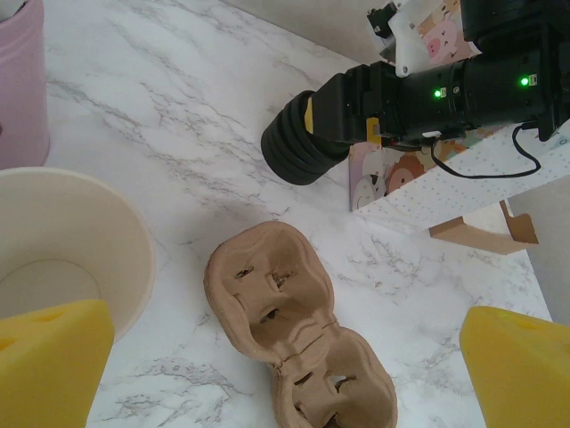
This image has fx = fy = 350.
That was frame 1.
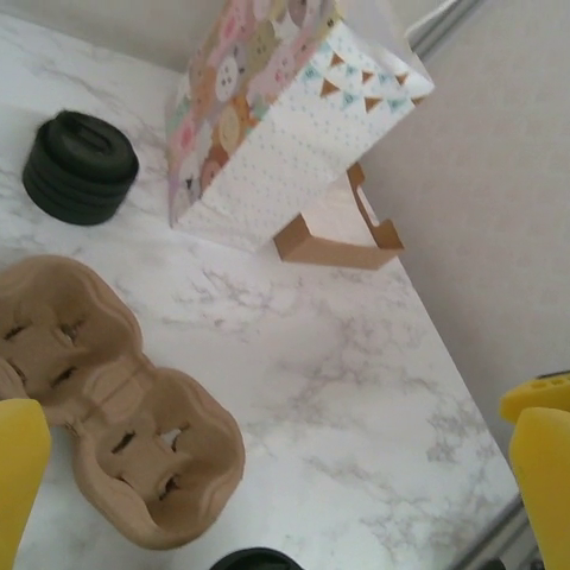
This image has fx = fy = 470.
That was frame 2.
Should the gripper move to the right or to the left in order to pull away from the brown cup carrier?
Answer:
right
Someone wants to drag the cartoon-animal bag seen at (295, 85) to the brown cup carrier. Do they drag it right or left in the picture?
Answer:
left
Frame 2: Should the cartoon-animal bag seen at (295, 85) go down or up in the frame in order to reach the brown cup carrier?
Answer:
down
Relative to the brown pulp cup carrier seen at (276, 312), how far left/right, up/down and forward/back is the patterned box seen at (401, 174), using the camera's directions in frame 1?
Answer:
right 14.4 centimeters, up 13.8 centimeters and forward 8.2 centimeters
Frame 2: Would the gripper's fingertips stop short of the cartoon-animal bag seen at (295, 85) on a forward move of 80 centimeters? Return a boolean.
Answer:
false
